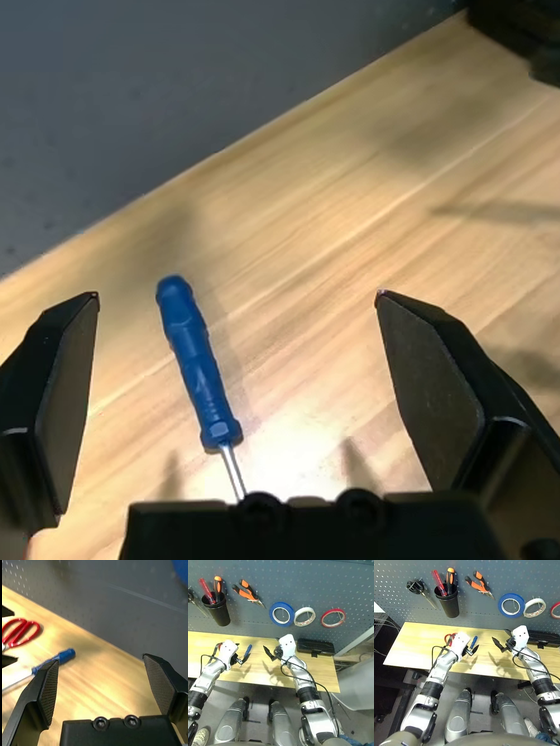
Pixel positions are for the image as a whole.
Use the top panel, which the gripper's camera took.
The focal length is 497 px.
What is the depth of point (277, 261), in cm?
27.6
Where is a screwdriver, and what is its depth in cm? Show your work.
Pixel: (196, 379)
Edge pixels: (189, 393), (221, 381)
Apparent span = √((221 - 189)² + (393 - 381)²) = 34 px
Actual span ≈ 1.6 cm
Distance = focal length · actual span / apparent span = 497 · 1.6 / 34 = 23.4 cm
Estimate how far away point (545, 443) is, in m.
0.076
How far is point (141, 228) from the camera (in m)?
0.285
